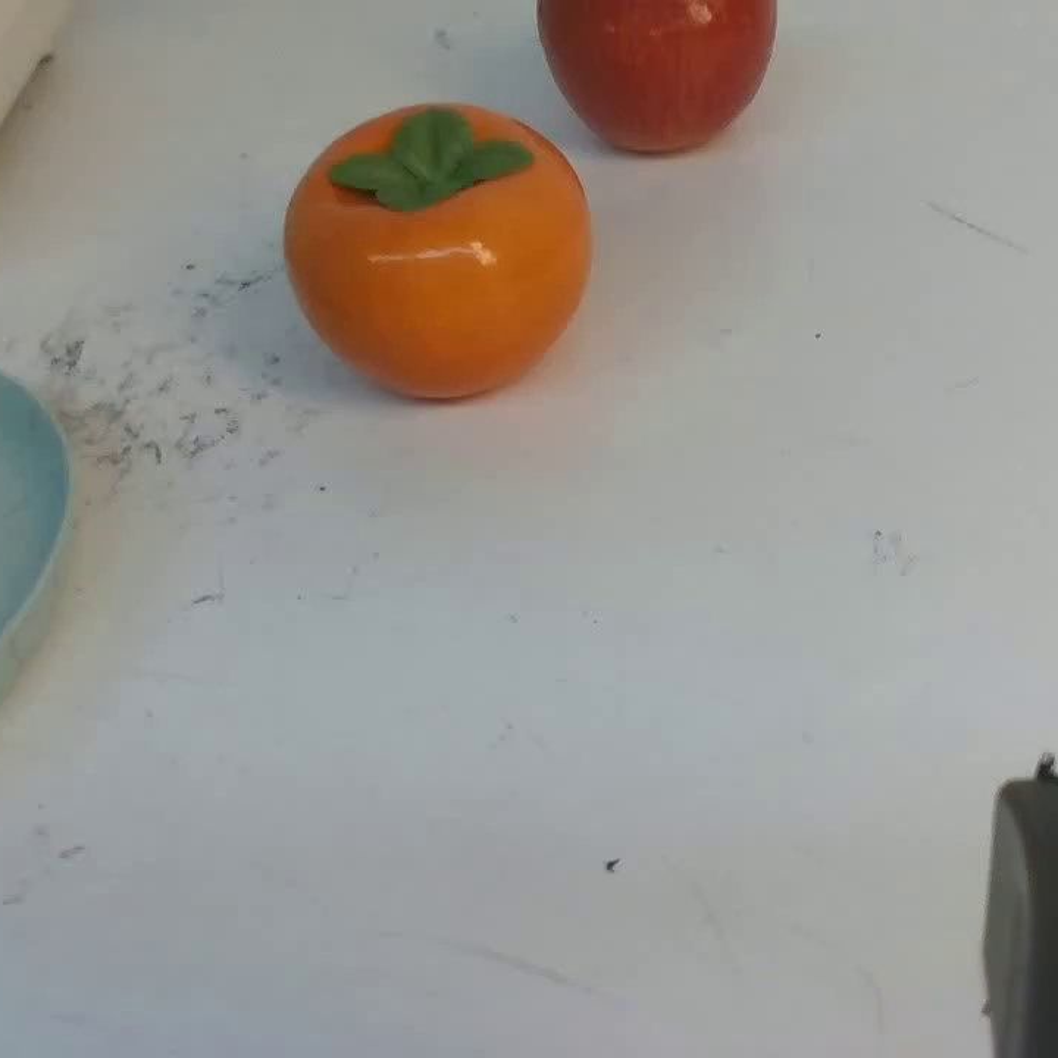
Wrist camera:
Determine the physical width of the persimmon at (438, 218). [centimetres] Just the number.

7.9

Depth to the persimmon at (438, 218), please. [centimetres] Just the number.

33.6

